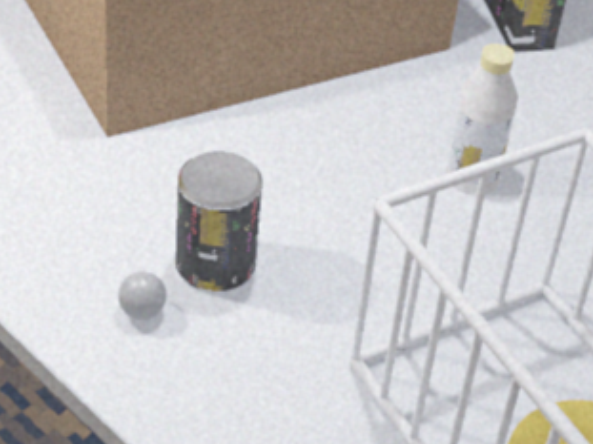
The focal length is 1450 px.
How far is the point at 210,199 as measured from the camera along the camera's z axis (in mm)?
1226

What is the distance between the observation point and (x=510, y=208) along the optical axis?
4.621ft

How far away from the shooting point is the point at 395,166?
1.44 metres

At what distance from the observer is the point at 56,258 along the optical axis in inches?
51.79

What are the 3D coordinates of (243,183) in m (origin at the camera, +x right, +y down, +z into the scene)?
(-0.046, -0.033, 1.243)

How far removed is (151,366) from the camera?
1.23 metres

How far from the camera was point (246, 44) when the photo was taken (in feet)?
4.72

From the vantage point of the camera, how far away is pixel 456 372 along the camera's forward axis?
1.25 meters

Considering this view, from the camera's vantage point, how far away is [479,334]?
3.372 ft

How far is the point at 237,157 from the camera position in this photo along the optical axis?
126.7 cm
